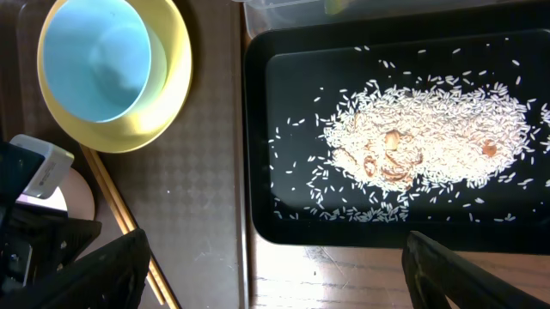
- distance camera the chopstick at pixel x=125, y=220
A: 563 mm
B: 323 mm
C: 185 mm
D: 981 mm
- B: 323 mm
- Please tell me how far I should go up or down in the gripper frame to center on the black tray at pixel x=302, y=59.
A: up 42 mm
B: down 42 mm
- A: up 42 mm
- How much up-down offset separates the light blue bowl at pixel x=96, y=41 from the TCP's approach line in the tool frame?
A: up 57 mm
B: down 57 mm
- A: up 57 mm
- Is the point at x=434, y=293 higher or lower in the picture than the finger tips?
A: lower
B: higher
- A: lower
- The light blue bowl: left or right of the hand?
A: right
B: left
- B: left
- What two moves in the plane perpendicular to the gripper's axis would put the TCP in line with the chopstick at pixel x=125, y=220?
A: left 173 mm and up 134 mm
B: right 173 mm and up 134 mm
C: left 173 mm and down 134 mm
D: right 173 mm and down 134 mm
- C: left 173 mm and down 134 mm
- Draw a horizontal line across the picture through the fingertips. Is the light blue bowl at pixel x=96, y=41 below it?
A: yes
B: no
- B: no
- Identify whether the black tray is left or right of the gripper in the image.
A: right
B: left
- A: right
